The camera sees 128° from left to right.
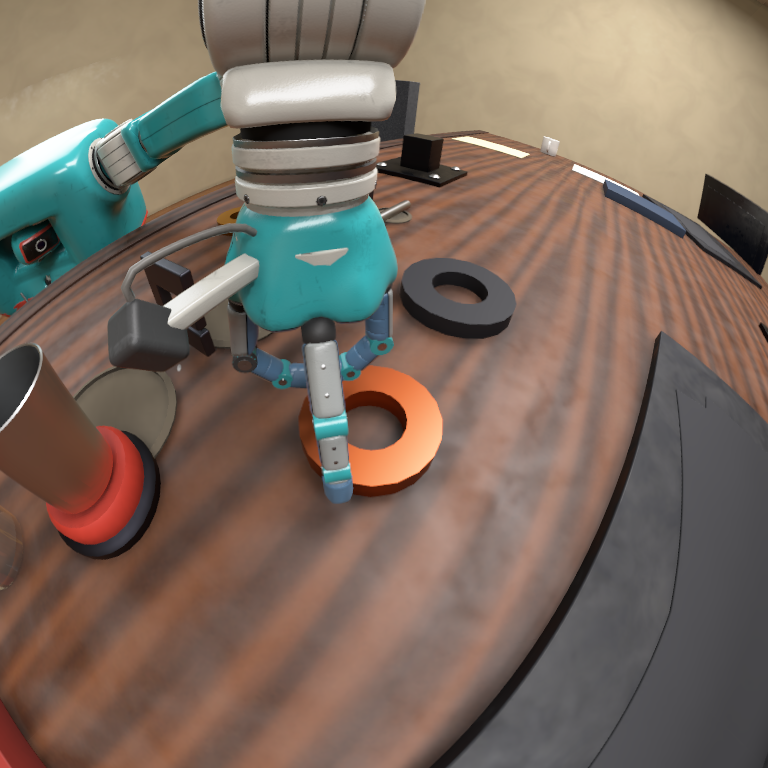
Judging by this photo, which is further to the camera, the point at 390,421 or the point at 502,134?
the point at 502,134

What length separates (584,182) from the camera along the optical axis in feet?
3.295

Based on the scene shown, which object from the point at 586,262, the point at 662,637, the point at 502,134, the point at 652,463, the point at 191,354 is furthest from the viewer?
the point at 502,134

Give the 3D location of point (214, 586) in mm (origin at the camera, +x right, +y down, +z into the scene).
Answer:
(-98, 117, 159)

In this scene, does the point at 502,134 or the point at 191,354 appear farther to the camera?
the point at 502,134

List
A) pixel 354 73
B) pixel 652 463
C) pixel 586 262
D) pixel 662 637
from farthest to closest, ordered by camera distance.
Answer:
pixel 586 262, pixel 652 463, pixel 662 637, pixel 354 73

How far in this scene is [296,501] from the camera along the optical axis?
20.1 centimetres

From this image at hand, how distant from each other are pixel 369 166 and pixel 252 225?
0.050 metres

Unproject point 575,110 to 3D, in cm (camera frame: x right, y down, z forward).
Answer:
(171.2, -244.6, 205.2)

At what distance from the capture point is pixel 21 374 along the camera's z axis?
0.394ft

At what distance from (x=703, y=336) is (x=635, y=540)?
457mm

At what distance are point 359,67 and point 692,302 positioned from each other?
28.50 inches

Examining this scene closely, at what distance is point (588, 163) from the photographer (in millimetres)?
2334

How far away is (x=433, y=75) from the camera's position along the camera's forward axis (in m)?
2.435

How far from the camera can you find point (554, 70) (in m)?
1.874

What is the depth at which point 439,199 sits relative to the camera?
1.870 feet

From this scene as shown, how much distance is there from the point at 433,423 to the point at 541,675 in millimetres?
173

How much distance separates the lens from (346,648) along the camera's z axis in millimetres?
147

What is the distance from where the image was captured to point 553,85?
1.987m

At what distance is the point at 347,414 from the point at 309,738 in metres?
0.215

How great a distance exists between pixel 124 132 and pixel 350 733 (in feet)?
2.208

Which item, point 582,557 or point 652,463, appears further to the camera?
point 652,463

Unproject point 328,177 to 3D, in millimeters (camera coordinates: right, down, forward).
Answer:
(-19, -71, 103)
